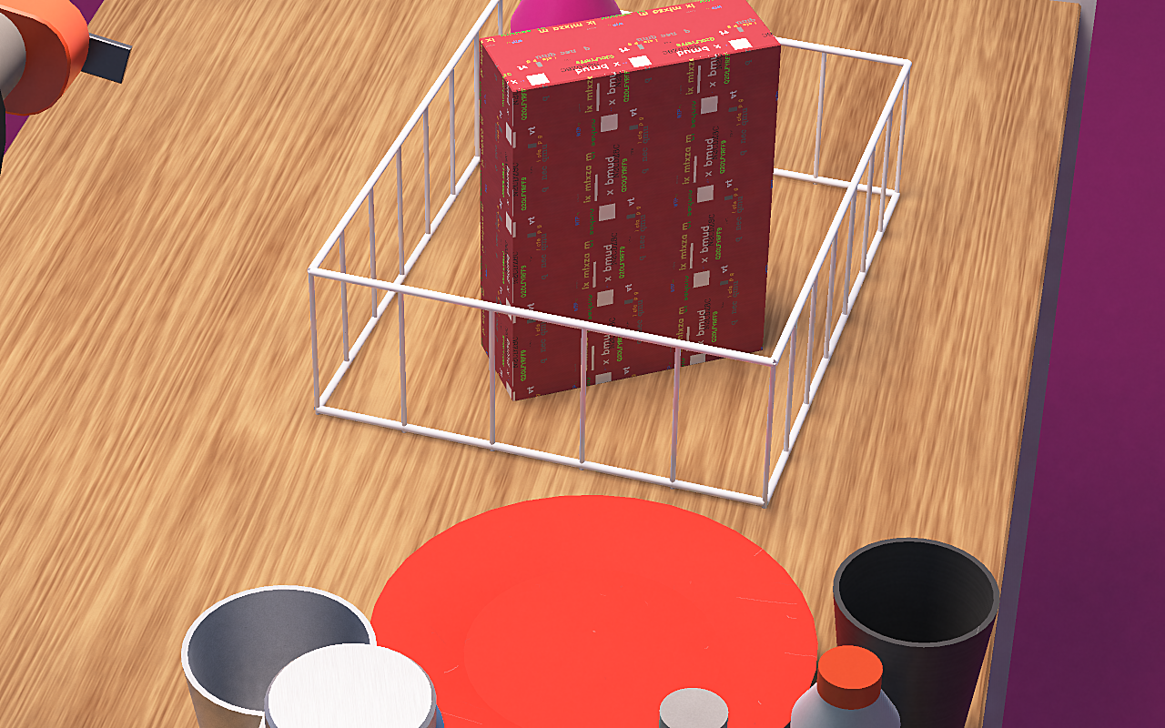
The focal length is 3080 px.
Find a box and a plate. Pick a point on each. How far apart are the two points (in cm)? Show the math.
Box: at (626, 189), depth ~ 171.3 cm
Plate: at (597, 617), depth ~ 161.9 cm
Offset across the image ~ 23.1 cm
Depth offset = 171.3 - 161.9 = 9.4 cm
Straight-line distance = sqrt(offset across the image**2 + depth offset**2) = sqrt(23.1**2 + 9.4**2) = 24.9 cm
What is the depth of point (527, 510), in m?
1.672
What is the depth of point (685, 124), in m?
1.700
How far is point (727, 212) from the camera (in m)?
1.747
